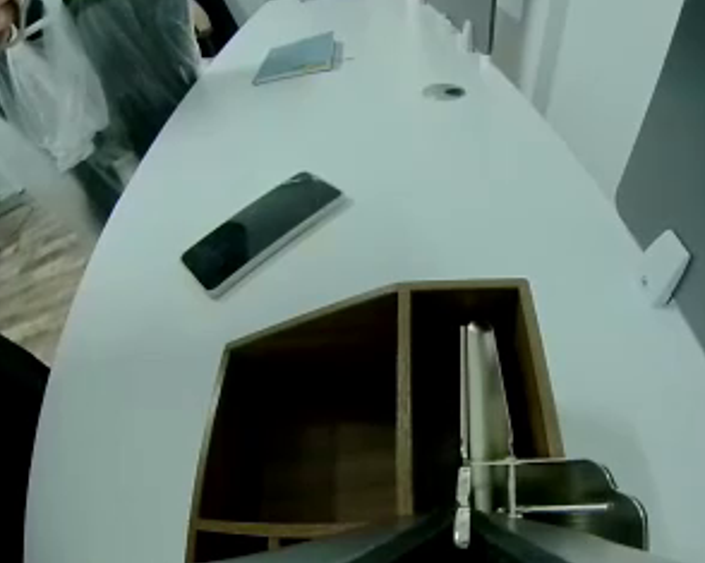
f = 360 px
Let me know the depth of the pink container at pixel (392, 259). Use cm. Not in frame
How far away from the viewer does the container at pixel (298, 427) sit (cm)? Roughly 23.7 cm
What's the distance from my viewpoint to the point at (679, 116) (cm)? Roughly 18.7 cm
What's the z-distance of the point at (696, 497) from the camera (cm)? Roughly 14.0 cm
